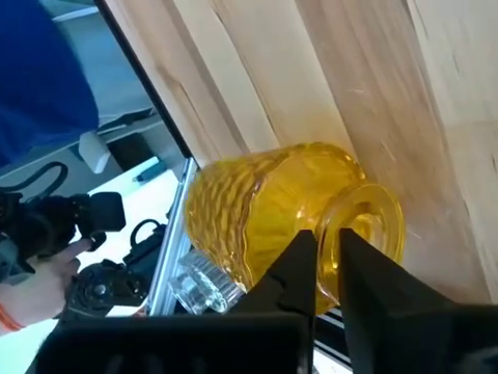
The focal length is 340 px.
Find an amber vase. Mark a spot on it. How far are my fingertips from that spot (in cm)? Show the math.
Where the fingertips would meet: at (326, 244), depth ≈ 10.9 cm
Amber vase: at (266, 219), depth ≈ 12.0 cm
Ahead = object depth − fingertip depth = 12.0 − 10.9 = 1.1 cm
Right of the fingertips ≈ -2.0 cm
Down from the fingertips ≈ -0.7 cm
Distance = √(ahead² + right² + down²) = √(1.1² + (-2.0)² + (-0.7)²) = 2.4 cm
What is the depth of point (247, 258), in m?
0.120
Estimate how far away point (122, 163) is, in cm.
294.3
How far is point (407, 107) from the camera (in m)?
0.123
